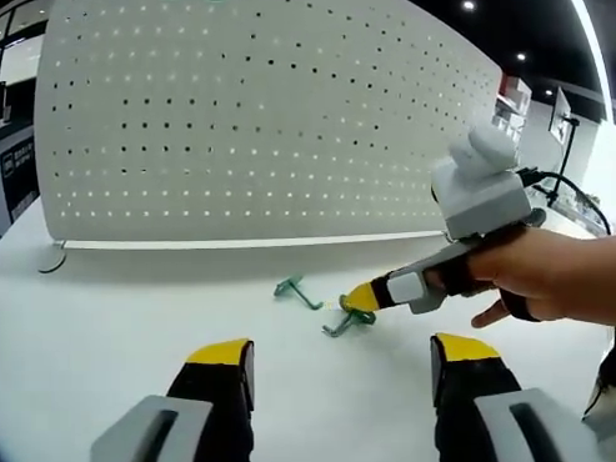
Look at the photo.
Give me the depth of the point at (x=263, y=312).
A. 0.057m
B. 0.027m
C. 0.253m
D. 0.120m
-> C
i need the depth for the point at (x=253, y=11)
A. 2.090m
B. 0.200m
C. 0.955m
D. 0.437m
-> B
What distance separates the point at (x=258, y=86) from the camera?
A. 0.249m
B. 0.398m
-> A
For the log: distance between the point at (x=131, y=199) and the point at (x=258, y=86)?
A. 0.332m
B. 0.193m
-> B
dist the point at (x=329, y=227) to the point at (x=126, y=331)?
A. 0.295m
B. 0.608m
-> A
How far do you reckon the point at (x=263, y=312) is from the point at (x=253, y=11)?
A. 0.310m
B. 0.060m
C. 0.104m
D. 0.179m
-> A
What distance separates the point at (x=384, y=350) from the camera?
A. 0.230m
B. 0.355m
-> A
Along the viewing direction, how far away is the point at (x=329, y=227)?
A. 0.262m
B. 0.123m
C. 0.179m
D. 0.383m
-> D
